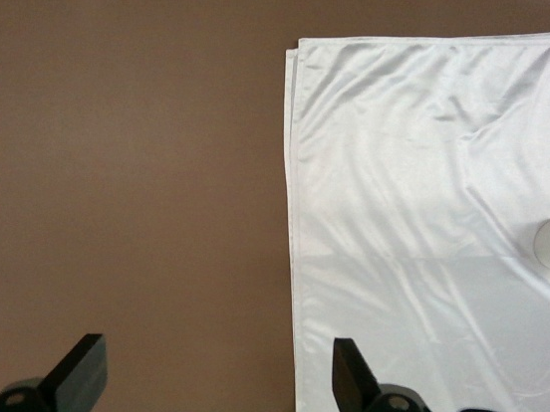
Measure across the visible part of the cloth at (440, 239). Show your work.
Actual size ≈ 39.6 cm
Endpoints: (290, 239), (532, 239)
Apparent size = 532 − 290 = 242 px
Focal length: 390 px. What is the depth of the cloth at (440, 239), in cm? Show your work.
Distance = focal length × actual size ÷ apparent size = 390 × 39.6 ÷ 242 = 63.8 cm
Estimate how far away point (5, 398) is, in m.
0.10
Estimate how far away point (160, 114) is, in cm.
59.8
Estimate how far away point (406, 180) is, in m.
0.61
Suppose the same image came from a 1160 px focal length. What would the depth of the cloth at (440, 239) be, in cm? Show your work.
Distance = focal length × actual size ÷ apparent size = 1160 × 39.6 ÷ 242 = 189.8 cm
